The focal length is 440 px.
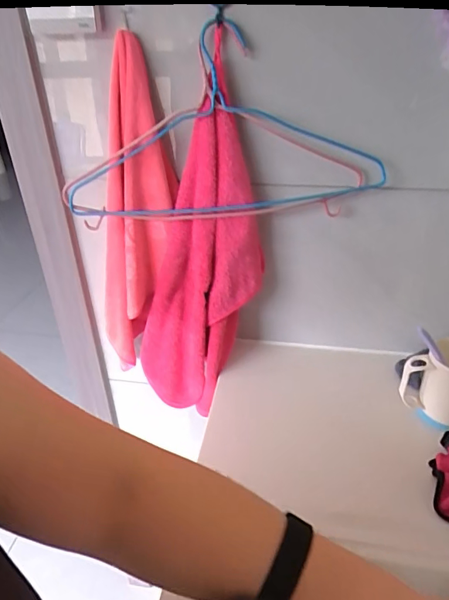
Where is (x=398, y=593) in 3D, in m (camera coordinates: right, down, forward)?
(0.122, 0.206, 0.308)

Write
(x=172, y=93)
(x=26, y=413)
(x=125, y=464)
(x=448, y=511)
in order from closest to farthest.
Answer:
(x=26, y=413)
(x=125, y=464)
(x=448, y=511)
(x=172, y=93)

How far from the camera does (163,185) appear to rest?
647mm

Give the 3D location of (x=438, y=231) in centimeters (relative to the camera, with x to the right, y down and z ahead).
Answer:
(30.8, -9.8, 63.3)

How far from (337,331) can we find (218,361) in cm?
21.7

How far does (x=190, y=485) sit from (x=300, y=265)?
1.503ft

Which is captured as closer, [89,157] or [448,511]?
[448,511]

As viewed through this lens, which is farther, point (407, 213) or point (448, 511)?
point (407, 213)

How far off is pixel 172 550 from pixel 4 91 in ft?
2.084

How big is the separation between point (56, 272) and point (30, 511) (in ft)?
1.965

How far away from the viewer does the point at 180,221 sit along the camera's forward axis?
2.032 ft

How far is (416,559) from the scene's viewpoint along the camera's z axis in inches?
18.39

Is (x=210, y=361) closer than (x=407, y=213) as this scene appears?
No

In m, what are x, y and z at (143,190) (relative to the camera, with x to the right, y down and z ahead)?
(-0.119, -0.160, 0.644)

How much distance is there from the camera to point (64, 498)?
11.19 inches

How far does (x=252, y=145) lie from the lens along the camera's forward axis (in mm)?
563

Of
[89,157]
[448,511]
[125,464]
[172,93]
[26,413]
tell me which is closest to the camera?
[26,413]

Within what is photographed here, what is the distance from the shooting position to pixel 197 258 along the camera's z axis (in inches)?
24.98

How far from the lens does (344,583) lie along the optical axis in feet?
1.017

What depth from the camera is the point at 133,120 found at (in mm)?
610

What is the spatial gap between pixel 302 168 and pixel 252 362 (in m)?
0.317

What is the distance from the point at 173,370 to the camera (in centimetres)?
71.8

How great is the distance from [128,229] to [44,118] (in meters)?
0.201
